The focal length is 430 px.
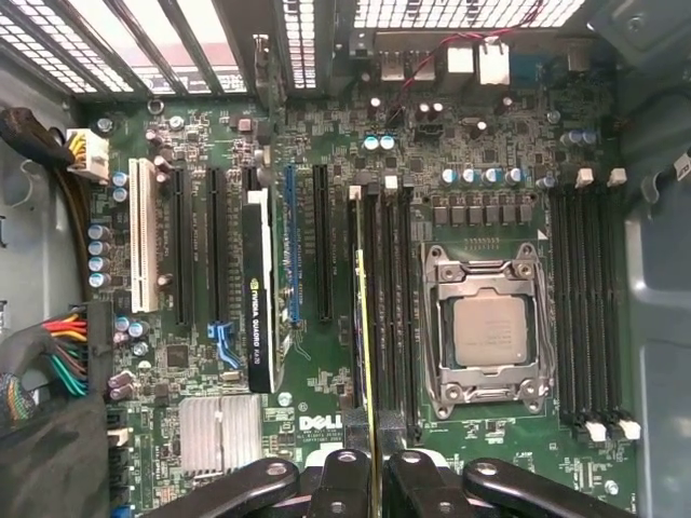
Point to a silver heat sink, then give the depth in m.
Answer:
(221, 431), 0.238 m

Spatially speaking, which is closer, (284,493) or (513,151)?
(284,493)

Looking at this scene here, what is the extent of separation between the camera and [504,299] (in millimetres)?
252

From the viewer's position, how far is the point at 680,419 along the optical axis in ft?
0.751

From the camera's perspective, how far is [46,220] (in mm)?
221

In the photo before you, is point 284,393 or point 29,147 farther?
point 284,393

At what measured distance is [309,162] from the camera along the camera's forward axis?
0.255 metres

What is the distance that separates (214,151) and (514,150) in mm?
182

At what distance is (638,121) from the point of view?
0.247 metres

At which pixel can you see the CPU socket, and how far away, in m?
(490, 328), 0.250 m

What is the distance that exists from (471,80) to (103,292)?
0.241 m

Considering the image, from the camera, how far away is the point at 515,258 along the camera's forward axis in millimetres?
259

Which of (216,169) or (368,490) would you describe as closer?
(368,490)

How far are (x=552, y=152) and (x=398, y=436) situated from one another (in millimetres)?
210

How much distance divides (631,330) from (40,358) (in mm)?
324

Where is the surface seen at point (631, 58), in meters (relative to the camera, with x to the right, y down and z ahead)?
(0.146, -0.105, 0.215)

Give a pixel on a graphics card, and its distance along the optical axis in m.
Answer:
(258, 281), 0.183 m

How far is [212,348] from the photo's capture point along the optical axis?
24.9cm

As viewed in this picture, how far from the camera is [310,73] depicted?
8.92 inches

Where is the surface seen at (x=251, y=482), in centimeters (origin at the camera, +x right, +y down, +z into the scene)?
(-2.0, 4.7, 9.2)
